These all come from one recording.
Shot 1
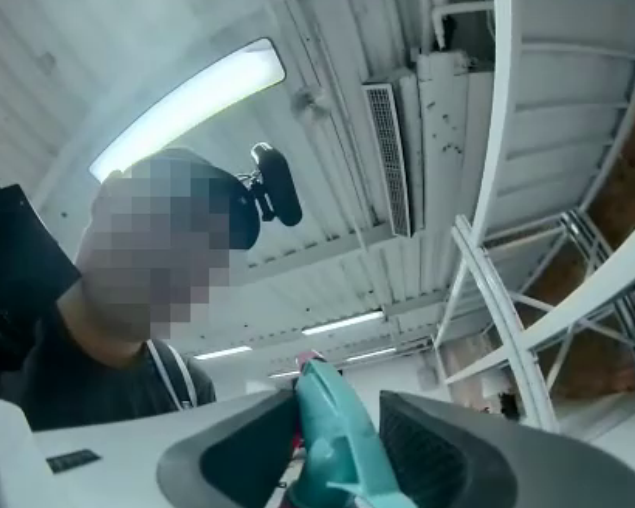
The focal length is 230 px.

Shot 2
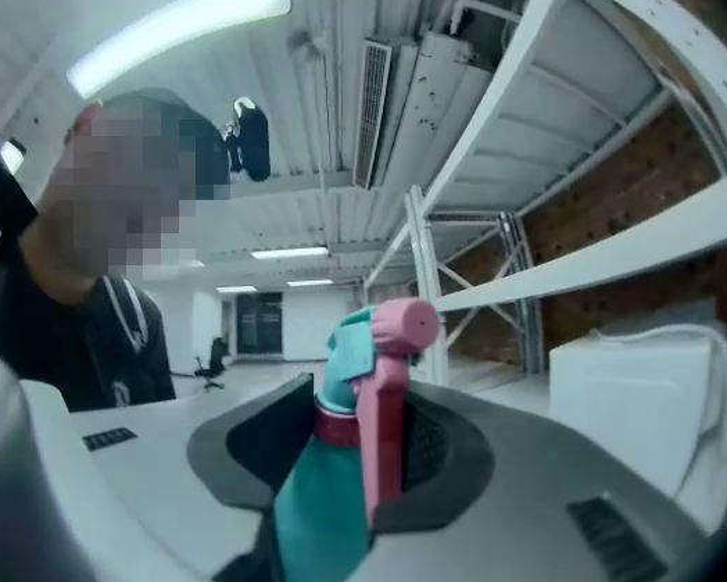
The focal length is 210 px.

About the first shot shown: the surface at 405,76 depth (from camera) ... 3.4 feet.
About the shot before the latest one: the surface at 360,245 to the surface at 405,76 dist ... 4.8 feet.
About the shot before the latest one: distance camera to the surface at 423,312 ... 14.0 feet.
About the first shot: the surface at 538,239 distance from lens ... 2.8 feet.
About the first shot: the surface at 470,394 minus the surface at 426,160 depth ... 1.3 feet.
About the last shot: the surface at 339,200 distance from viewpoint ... 8.3 feet.
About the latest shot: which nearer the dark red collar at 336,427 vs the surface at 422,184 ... The dark red collar at 336,427.
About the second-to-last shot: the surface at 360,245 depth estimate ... 7.3 feet.
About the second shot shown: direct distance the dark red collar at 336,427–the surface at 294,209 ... 9.6 feet.
